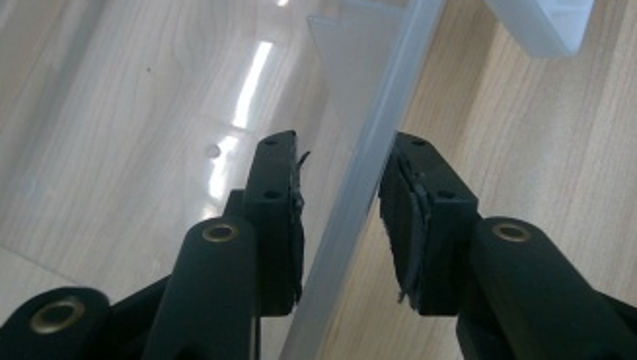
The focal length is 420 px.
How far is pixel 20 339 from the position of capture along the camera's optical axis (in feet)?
0.180

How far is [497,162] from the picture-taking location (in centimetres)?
16.0

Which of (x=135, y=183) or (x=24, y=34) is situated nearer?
(x=135, y=183)

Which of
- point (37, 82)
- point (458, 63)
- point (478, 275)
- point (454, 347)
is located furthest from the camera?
point (37, 82)

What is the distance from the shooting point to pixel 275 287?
0.274 feet

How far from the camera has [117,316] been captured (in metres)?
0.065

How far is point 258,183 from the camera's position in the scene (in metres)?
0.088

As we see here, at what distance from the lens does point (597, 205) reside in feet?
0.499

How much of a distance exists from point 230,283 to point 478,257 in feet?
0.137

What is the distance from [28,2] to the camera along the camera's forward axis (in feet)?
0.680

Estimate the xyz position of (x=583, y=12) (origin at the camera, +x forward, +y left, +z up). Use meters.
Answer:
(0.114, -0.071, 0.045)

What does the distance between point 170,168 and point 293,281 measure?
114mm

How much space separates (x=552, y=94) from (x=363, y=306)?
0.353 ft

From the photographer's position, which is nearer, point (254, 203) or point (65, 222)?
point (254, 203)

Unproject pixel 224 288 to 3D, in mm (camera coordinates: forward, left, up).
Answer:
(63, 14, -16)

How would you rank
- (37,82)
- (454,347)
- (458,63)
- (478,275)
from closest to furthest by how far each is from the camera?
(478,275), (454,347), (458,63), (37,82)

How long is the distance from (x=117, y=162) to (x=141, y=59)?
0.049 meters

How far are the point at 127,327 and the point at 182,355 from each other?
0.060ft

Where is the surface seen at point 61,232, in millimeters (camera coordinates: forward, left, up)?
(180, 111, -23)

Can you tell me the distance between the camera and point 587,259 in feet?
0.489

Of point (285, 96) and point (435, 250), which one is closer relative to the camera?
point (435, 250)

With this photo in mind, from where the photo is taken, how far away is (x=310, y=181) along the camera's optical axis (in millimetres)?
169

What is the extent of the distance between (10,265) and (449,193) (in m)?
0.192
